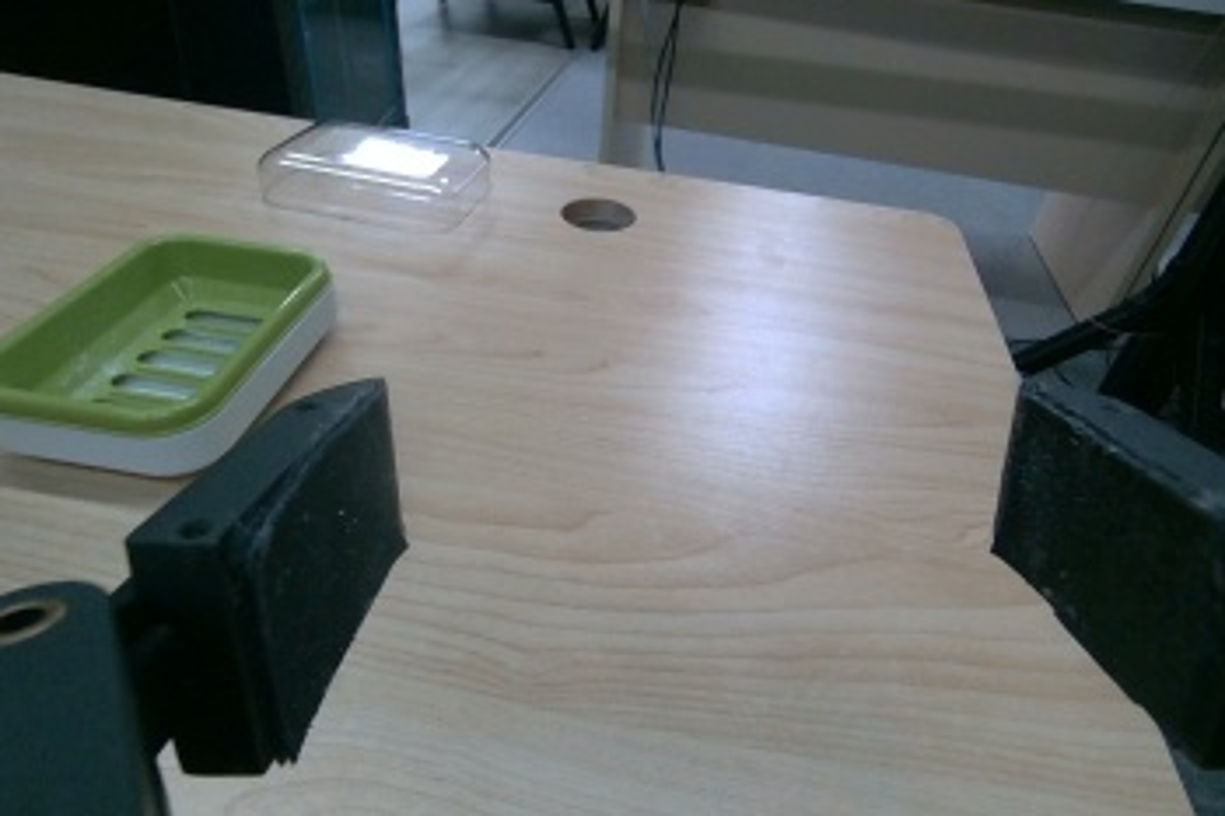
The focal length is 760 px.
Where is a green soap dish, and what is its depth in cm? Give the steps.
Pixel: (134, 376)
Endpoints: (27, 454), (313, 257)
Apparent size = sqrt((313 - 27)^2 + (454 - 257)^2) = 347 px
True size: about 13.4 cm
Depth = focal length * true size / apparent size = 760 * 13.4 / 347 = 29.3 cm
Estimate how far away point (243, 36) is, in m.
1.278
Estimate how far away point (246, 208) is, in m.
0.470
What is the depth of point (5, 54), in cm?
103.8
